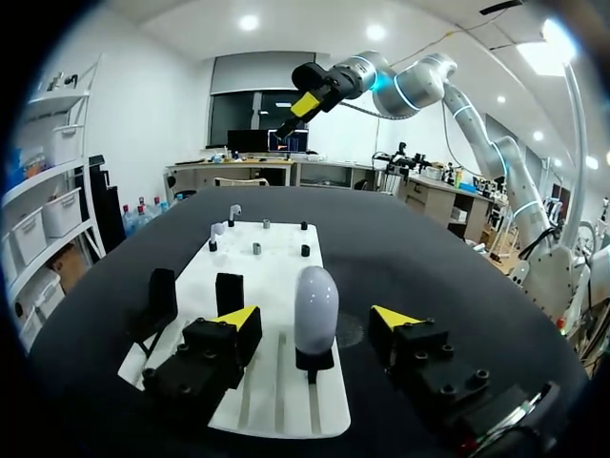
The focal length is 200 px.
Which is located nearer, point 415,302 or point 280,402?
point 280,402

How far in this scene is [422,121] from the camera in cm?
239.5

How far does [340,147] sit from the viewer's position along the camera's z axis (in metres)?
2.622

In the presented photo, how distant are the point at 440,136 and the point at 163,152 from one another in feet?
13.002

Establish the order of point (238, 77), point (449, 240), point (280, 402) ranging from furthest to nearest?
1. point (238, 77)
2. point (449, 240)
3. point (280, 402)

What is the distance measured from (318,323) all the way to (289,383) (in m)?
0.052

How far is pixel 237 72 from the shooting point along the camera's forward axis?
2156mm

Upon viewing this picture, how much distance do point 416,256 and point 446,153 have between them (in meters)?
3.280

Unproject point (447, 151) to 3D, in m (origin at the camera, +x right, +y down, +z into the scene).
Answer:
(2.152, -1.322, 2.529)

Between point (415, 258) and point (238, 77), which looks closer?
point (415, 258)

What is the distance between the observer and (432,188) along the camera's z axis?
60.52 inches

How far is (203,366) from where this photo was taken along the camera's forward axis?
0.171 ft

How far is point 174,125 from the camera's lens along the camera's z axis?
191.5 cm

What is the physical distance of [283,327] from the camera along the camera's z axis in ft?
0.466

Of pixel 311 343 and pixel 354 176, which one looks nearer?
pixel 311 343

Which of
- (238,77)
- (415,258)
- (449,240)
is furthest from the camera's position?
(238,77)

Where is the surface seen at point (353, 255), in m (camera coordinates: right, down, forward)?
(0.053, 0.030, 0.268)

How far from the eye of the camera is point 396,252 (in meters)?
0.287

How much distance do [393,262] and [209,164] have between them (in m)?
2.315

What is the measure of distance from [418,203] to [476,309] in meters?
1.783

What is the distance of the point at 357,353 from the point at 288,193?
0.507m

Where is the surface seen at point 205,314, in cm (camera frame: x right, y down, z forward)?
(-9.1, 6.8, 14.0)

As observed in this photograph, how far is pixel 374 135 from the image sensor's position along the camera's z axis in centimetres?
254.3
